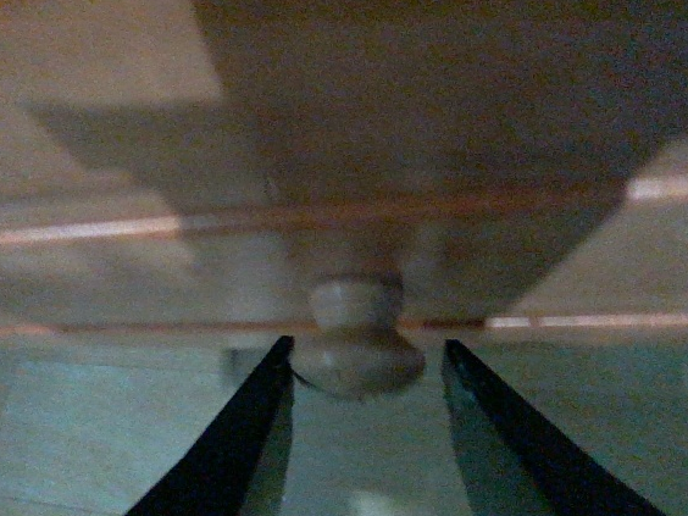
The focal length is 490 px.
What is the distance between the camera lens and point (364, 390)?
0.087 metres

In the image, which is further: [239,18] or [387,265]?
[387,265]

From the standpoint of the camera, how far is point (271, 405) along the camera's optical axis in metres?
0.077

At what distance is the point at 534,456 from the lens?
0.070 meters

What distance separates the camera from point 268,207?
0.072m

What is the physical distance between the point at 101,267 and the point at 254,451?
0.048 meters

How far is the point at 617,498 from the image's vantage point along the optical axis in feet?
0.208

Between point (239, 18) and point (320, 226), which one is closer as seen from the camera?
point (239, 18)

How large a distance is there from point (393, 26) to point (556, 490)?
61 mm

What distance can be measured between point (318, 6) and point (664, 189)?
5.1cm

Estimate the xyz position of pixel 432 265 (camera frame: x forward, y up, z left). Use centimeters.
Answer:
(8.6, -0.1, -1.5)

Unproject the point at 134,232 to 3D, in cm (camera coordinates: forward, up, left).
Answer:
(8.0, 0.4, 3.5)

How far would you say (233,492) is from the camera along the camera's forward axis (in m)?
0.062

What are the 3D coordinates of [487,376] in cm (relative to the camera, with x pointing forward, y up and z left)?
(8.6, -2.1, -2.5)

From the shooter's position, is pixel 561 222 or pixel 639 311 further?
pixel 639 311

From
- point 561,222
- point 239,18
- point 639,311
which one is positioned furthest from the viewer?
point 639,311

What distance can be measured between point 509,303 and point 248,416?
5.8cm

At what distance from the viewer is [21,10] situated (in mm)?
51

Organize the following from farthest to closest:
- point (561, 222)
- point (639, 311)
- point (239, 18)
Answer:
1. point (639, 311)
2. point (561, 222)
3. point (239, 18)

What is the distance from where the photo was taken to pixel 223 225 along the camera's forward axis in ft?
0.252

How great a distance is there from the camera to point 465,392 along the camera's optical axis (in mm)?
87

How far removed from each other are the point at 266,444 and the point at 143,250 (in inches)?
1.57
